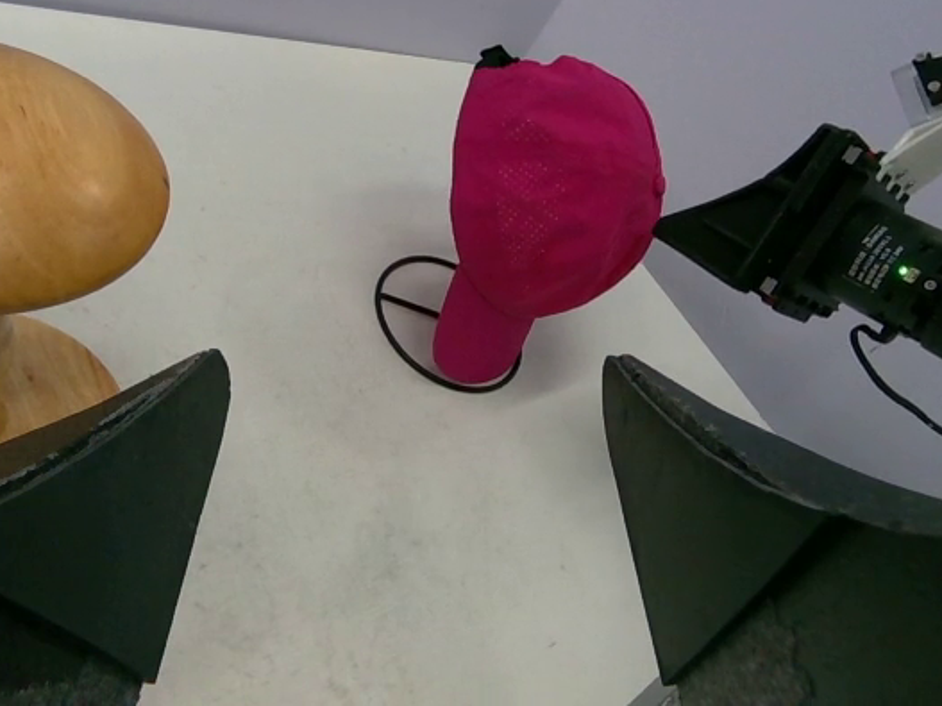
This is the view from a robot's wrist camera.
Along the approach direction, how far is the pink cap past the fingertips in inches? A rough figure will do. Just the number. -> 10
How far are the fingers' ends from the brim in inches? A rough figure will do. Just the number. -> 15
In this picture, the pink cap is left of the gripper or right? -> right
